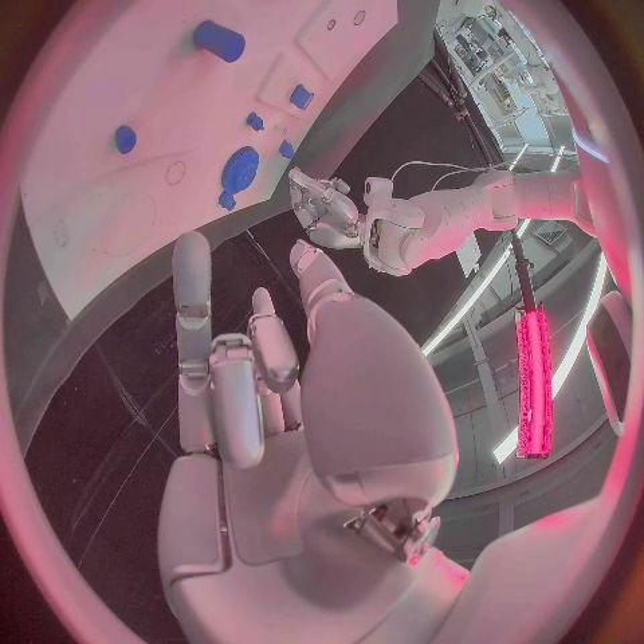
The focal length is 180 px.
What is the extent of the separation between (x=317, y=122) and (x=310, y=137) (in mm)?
33

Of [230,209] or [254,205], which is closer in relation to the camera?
[230,209]

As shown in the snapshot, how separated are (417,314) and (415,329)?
8.7 centimetres

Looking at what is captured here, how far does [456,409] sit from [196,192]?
3282 mm

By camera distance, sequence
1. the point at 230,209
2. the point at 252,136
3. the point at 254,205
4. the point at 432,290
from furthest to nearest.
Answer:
the point at 432,290 → the point at 254,205 → the point at 230,209 → the point at 252,136

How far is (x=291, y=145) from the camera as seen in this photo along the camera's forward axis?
27.2 cm

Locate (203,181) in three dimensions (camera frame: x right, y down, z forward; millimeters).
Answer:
(-139, -139, 172)

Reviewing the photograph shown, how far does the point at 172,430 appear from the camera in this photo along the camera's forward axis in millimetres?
493

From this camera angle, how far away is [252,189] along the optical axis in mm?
290

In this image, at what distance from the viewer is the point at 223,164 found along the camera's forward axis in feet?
0.589

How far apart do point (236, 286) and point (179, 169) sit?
73.1 cm

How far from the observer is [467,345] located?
2.188 m

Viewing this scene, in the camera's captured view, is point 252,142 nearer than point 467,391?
Yes

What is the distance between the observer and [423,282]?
100.5 cm

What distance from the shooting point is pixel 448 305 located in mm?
1048

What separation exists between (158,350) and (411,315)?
1345 millimetres

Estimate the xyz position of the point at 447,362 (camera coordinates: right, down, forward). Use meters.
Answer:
(2.083, 0.520, 2.396)

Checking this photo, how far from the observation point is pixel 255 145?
20.1 centimetres

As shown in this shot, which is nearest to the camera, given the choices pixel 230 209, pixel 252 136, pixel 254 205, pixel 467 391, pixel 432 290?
pixel 252 136

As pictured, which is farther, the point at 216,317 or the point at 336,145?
the point at 216,317

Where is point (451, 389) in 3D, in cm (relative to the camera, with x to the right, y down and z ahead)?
(203.5, 81.6, 219.7)

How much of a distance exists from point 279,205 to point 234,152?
0.310 meters

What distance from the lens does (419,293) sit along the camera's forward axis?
1031mm
